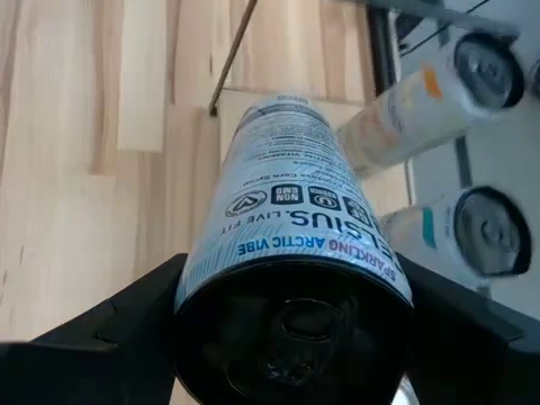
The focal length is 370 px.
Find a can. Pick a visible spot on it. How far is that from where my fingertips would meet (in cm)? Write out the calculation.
Where the fingertips would meet: pixel (290, 267), depth ~ 10.9 cm
Can: pixel (466, 88), depth ~ 21.9 cm
Ahead = object depth - fingertip depth = 21.9 - 10.9 = 11.0 cm
Right of the fingertips ~ 11.7 cm
Down from the fingertips ~ -8.9 cm
Distance = sqrt(ahead**2 + right**2 + down**2) = sqrt(11.0**2 + 11.7**2 + (-8.9)**2) = 18.4 cm
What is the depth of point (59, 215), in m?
0.321
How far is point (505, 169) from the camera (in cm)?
164.5
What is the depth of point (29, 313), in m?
0.299
